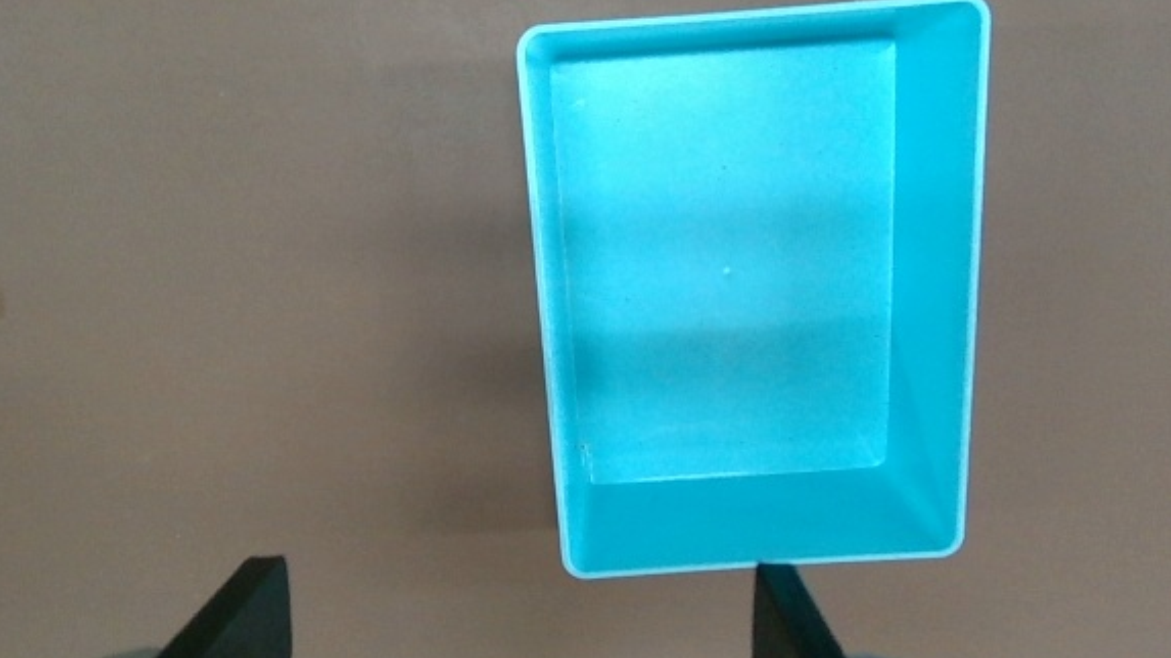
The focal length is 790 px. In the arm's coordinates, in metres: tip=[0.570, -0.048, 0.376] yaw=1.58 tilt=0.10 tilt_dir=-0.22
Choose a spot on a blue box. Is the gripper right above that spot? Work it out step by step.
Blue box: pixel (755, 180)
Spot straight below the gripper: (572, 263)
Offset right in the picture ≈ 0.121 m
Offset up in the picture ≈ 0.055 m
Picture right, in the arm's axes = (cos(yaw), sin(yaw)) = (cos(1.58), sin(1.58)) = (-0.009, 1.000)
Picture up, in the arm's axes = (-sin(yaw), cos(yaw)) = (-1.000, -0.009)
Move = offset right × picture right + offset up × picture up = 0.121 × (-0.009, 1.000) + 0.055 × (-1.000, -0.009) = (-0.056, 0.121) m
Target = tip + move = (0.570, -0.048) + (-0.056, 0.121) = (0.514, 0.073) m
Length of the move = √((-0.056)² + 0.121²) = 0.133 m
Lined up (within 0.02 m)? 0.133 ≥ 0.02, so no
